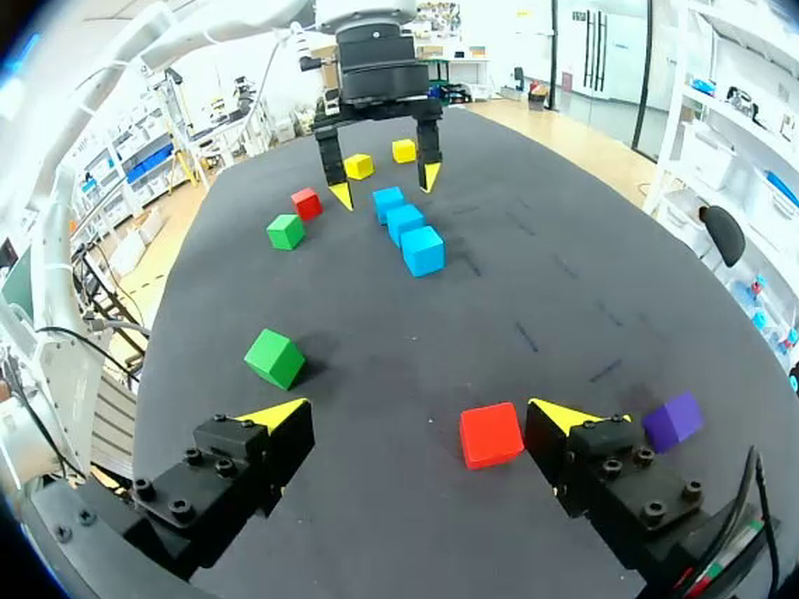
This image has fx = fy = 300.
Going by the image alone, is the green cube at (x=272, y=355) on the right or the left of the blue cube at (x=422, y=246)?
left

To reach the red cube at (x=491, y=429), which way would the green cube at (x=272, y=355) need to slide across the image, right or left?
right

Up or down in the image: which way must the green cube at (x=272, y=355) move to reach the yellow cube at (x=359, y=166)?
up

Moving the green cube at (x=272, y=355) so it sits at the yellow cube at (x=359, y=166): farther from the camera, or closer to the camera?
farther

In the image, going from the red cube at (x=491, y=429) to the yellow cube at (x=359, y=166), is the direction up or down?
up

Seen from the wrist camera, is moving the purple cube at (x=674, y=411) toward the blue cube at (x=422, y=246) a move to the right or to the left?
left

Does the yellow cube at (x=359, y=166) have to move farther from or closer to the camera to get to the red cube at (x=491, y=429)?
closer

